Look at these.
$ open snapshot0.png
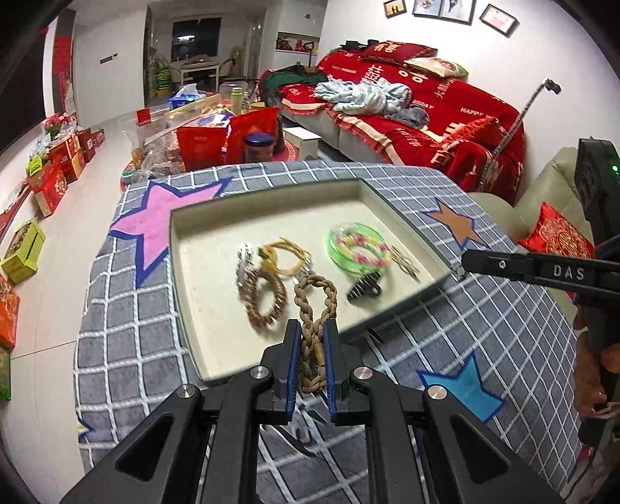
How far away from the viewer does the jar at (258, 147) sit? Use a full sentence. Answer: The estimated depth of the jar at (258, 147) from the camera is 65.6cm.
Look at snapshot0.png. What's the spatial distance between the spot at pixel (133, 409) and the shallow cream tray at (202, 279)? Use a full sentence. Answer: The 3D distance between the spot at pixel (133, 409) and the shallow cream tray at (202, 279) comes to 15.2cm.
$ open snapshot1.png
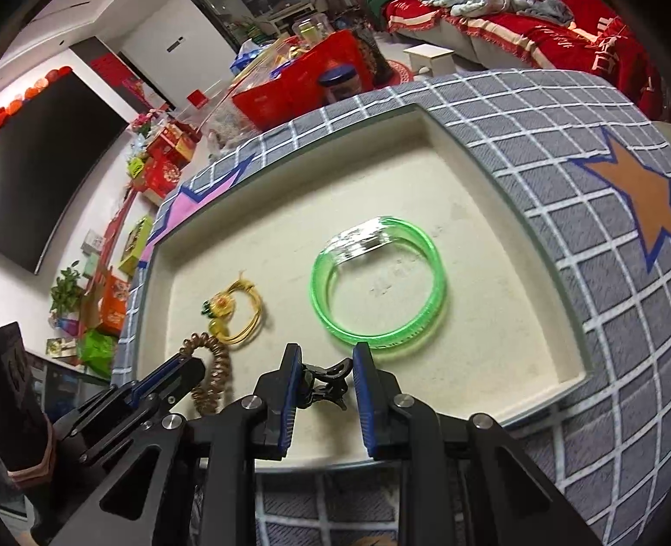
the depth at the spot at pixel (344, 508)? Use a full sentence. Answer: The estimated depth of the spot at pixel (344, 508) from the camera is 10.0cm.
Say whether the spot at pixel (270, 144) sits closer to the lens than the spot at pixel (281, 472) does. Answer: No.
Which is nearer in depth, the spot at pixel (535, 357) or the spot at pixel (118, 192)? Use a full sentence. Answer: Of the spot at pixel (535, 357) and the spot at pixel (118, 192), nearest the camera position is the spot at pixel (535, 357).
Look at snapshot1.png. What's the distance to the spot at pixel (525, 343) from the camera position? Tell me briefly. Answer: The depth of the spot at pixel (525, 343) is 10.5cm.
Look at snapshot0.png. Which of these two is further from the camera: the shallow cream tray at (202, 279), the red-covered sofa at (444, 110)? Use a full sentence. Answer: Measured from the camera, the farther of the shallow cream tray at (202, 279) and the red-covered sofa at (444, 110) is the red-covered sofa.
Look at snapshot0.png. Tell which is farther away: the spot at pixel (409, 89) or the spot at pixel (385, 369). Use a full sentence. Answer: Depth comparison of the spot at pixel (409, 89) and the spot at pixel (385, 369): the farther is the spot at pixel (409, 89).
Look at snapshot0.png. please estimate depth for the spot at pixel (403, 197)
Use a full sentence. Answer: Seen from the camera, the spot at pixel (403, 197) lies at a depth of 42.2cm.
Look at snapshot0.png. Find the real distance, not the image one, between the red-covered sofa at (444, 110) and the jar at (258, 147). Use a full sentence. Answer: A string stretched from the red-covered sofa at (444, 110) to the jar at (258, 147) would measure 145.1cm.
